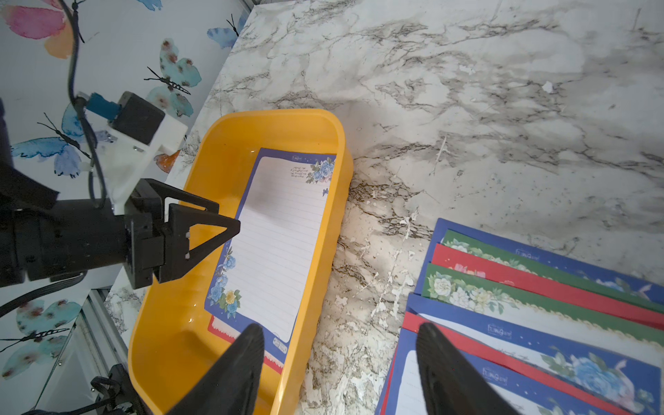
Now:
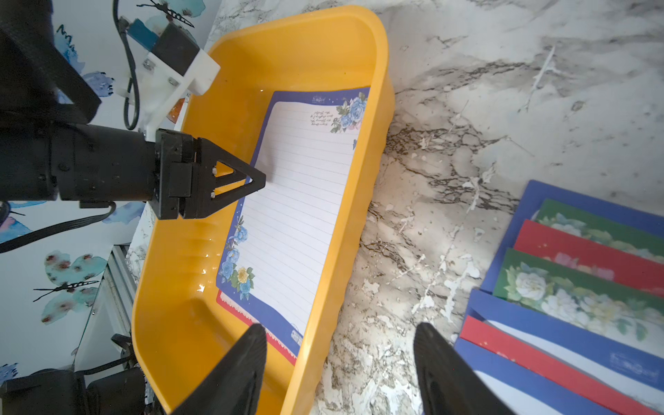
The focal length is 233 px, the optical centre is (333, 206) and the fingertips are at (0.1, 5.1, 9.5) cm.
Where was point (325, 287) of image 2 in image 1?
[306, 302]
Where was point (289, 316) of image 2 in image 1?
[274, 328]
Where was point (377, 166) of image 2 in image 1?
[343, 210]
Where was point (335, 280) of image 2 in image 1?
[314, 296]
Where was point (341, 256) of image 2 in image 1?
[318, 276]
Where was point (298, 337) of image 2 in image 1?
[284, 347]
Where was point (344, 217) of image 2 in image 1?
[319, 246]
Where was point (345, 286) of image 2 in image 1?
[322, 302]
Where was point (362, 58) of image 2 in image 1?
[329, 137]
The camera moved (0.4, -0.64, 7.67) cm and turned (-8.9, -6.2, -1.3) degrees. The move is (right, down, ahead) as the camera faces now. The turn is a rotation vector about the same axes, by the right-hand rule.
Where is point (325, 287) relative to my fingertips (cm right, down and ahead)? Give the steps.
Match in image 1: (306, 302)
Lens distortion: small, but non-square pixels can throw off triangulation
Estimated depth ≈ 14.8 cm
Right of the camera ≈ -0.5 cm
Down from the camera ≈ 4.9 cm
Offset = (right, down, depth) − fingertips = (-0.5, 4.9, 14.8) − (0.1, 5.1, 9.5) = (-0.6, -0.2, 5.3) cm
Is that point where the fingertips would close? no
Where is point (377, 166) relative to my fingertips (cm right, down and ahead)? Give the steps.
Match in image 1: (343, 210)
Lens distortion: small
With the camera's turn undone = (343, 210) rotated by (8.9, 6.2, 1.3) degrees = (369, 174)
Parallax in x = 369 − 377 = -8 px, too small to triangulate
Estimated depth ≈ 19.7 cm
Right of the camera ≈ 3.7 cm
Down from the camera ≈ -3.1 cm
Offset = (right, down, depth) − fingertips = (3.7, -3.1, 19.7) − (0.1, 5.1, 9.5) = (3.6, -8.2, 10.2) cm
Is that point where the fingertips would close? no
